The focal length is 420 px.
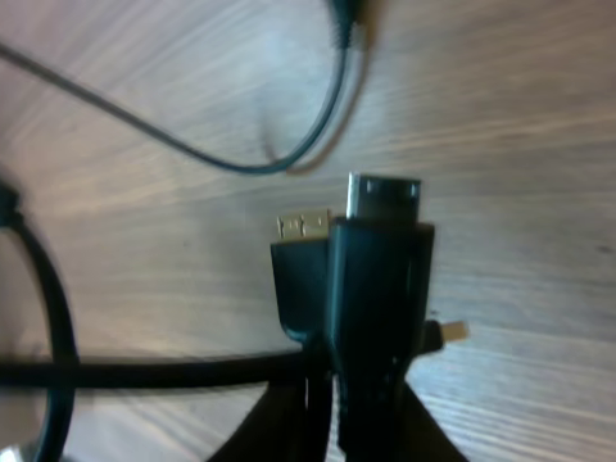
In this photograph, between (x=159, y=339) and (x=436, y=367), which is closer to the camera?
(x=436, y=367)

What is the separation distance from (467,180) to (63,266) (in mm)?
528

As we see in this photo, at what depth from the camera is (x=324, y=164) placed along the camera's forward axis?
23.7 cm

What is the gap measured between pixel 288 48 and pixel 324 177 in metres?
0.07

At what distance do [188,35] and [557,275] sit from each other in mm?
270

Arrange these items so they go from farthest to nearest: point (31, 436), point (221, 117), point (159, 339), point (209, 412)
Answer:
1. point (31, 436)
2. point (159, 339)
3. point (209, 412)
4. point (221, 117)

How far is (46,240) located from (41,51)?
0.24 meters

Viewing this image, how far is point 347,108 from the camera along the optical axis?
0.22 m

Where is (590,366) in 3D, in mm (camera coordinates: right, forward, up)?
(121, 167, -58)

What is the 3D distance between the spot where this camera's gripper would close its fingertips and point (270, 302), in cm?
20.6

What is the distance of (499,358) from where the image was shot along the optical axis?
7.61 inches

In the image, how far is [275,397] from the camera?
0.07m

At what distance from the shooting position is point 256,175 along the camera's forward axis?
27.6 cm

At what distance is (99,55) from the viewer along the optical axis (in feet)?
1.22

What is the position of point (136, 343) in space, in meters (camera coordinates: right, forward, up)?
(-0.181, 0.459, -0.120)

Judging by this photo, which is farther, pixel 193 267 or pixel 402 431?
pixel 193 267

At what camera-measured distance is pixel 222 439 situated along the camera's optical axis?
389 mm

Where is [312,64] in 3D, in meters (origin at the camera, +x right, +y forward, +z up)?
(0.003, 0.226, 0.091)

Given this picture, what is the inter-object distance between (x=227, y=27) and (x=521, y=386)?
0.26 m

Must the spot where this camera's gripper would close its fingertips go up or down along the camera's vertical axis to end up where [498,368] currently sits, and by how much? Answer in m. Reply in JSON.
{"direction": "down", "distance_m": 0.033}

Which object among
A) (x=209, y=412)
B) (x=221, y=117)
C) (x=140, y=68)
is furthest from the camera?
(x=209, y=412)

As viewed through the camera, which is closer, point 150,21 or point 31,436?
point 150,21

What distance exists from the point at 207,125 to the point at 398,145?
0.15 m

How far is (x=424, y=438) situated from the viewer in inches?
2.34

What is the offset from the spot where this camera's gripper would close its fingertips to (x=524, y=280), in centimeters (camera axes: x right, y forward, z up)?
(8.9, 8.3, 1.3)

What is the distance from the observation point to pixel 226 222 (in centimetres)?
30.8

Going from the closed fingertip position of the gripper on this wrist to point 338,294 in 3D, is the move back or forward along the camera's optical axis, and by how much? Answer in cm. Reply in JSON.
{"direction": "back", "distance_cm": 2.6}
